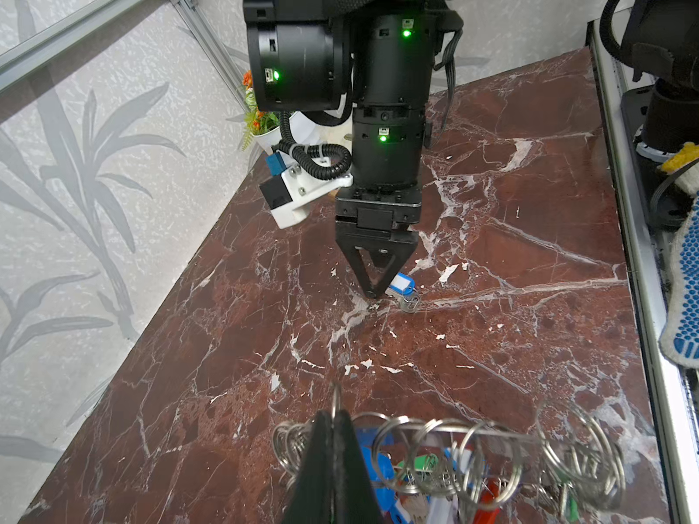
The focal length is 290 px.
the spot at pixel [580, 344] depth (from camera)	26 cm
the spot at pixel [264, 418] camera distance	34 cm
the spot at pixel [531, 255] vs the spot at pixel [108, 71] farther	the spot at pixel [108, 71]
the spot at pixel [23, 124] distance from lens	45 cm
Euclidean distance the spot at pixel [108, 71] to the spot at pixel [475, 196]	70 cm
